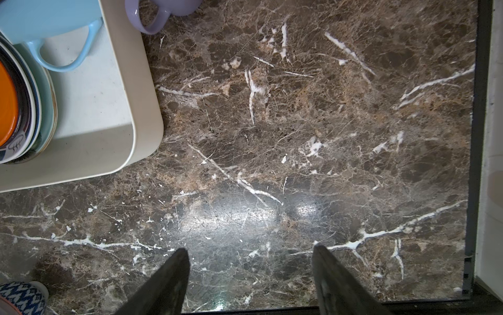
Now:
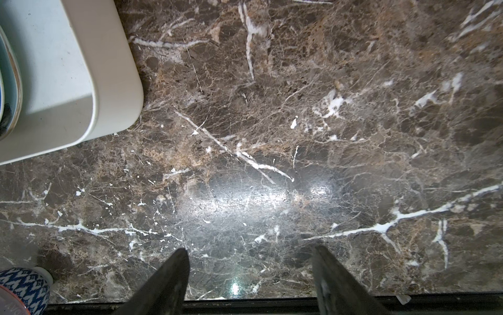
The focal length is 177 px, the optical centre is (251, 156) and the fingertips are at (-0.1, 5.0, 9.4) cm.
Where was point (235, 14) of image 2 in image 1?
[242, 77]
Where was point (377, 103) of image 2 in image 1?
[346, 148]
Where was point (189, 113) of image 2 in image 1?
[199, 146]
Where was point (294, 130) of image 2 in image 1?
[284, 164]
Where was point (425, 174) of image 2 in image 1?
[383, 202]
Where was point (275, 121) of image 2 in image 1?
[270, 156]
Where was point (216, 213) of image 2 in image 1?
[217, 231]
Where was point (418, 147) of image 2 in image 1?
[377, 181]
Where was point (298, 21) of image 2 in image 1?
[288, 86]
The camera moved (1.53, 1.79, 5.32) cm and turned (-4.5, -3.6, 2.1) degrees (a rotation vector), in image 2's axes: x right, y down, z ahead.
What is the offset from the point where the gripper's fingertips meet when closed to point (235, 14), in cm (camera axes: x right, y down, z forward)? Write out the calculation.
Same point in image 1: (242, 77)
Lens distortion: small
With the camera's turn undone = (242, 77) rotated by (4.5, 3.6, -2.1) degrees = (250, 60)
Parallax in y = 60 − 14 = 46 px
Pixels from centre = 60 − 156 = -96 px
Depth = (focal length × move down − pixels from centre × move ahead) ÷ parallax = (177 × 1.79 − (-96) × 5.32) ÷ 46 = (316.83 − (-510.72)) ÷ 46 = 827.55 ÷ 46 = 18.0 cm
Right of the camera ≈ -1.6 cm
Down from the camera ≈ -13.5 cm
From the fingertips = (right, down, depth) − fingertips = (-1.6, -13.5, 18.0) − (-0.1, 5.0, 9.4) = (-1.5, -18.5, 8.6) cm
Between the fingers? no
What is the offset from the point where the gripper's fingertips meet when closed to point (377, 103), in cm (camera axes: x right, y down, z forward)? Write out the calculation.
Same point in image 1: (346, 148)
Lens distortion: small, but non-square pixels can throw off triangulation
Depth by eye ≈ 19.1 cm
Right of the camera ≈ 13.7 cm
Down from the camera ≈ -5.4 cm
From the fingertips = (right, down, depth) − fingertips = (13.7, -5.4, 19.1) − (-0.1, 5.0, 9.4) = (13.8, -10.4, 9.7) cm
Between the fingers? no
